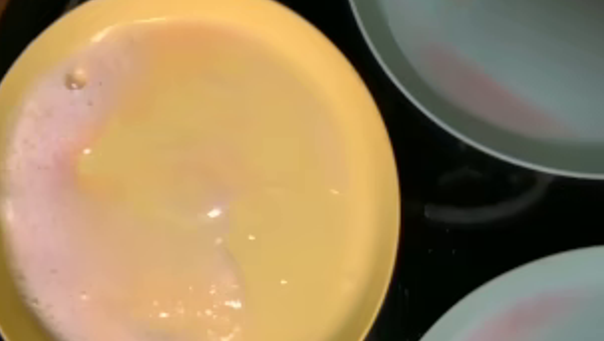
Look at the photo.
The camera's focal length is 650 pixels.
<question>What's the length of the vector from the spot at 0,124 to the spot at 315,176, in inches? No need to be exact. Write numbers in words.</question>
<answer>five inches</answer>
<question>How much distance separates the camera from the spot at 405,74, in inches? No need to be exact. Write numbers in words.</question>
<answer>ten inches</answer>
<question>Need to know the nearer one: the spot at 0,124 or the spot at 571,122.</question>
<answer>the spot at 571,122</answer>
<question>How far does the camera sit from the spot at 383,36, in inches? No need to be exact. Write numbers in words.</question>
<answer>ten inches</answer>
